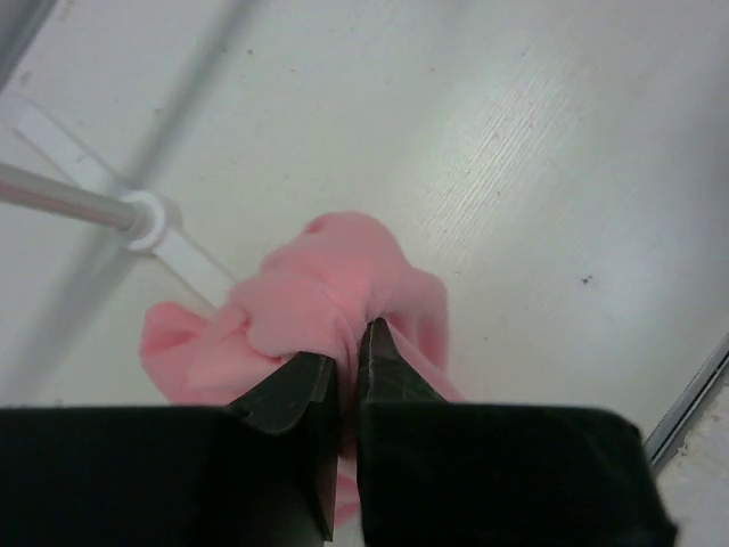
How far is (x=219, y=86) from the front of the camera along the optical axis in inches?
16.42

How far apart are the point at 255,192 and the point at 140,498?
402 mm

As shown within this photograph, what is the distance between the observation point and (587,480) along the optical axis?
1.20 inches

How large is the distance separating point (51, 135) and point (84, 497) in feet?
1.657

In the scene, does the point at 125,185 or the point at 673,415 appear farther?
the point at 125,185

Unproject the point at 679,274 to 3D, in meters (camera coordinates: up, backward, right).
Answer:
(0.005, -0.362, 0.257)

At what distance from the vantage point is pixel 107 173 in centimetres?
41.1

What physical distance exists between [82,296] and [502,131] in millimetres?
425

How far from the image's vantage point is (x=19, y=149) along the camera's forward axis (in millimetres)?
441

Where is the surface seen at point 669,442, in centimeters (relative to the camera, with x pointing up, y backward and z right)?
(-13.3, -35.9, 24.6)

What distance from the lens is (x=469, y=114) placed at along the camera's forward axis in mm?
386

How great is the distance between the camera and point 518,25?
38.1 cm

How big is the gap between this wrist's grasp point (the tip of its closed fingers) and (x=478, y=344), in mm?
258

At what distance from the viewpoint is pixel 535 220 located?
0.378 metres

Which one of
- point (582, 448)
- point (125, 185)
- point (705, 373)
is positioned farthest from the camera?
point (125, 185)

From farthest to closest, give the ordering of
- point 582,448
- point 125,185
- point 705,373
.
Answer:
point 125,185 → point 705,373 → point 582,448

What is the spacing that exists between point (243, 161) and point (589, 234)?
313mm

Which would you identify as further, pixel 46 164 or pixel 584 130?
pixel 46 164

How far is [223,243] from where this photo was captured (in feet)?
1.360

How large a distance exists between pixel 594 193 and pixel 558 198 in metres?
0.029

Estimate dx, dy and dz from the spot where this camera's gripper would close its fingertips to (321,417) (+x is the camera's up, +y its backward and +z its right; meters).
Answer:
(-0.012, 0.058, -0.004)

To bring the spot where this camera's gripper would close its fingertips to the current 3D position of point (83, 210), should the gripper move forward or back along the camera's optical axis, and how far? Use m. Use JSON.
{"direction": "forward", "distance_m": 0.174}

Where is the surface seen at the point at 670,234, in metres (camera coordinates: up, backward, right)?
(0.037, -0.363, 0.250)

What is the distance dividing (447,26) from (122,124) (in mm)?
320

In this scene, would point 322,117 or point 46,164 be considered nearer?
point 322,117

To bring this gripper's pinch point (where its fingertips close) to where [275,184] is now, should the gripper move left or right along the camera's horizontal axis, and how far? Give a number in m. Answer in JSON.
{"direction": "left", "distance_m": 0.079}

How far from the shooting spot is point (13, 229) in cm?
44.4
